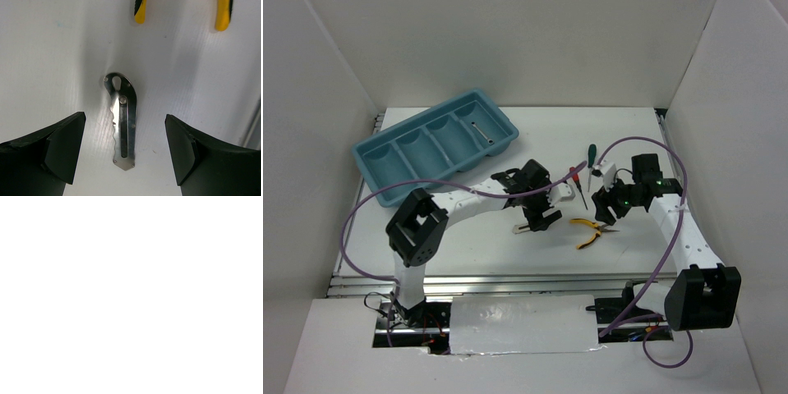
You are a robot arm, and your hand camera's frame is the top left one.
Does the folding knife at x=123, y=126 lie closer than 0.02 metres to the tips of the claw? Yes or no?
no
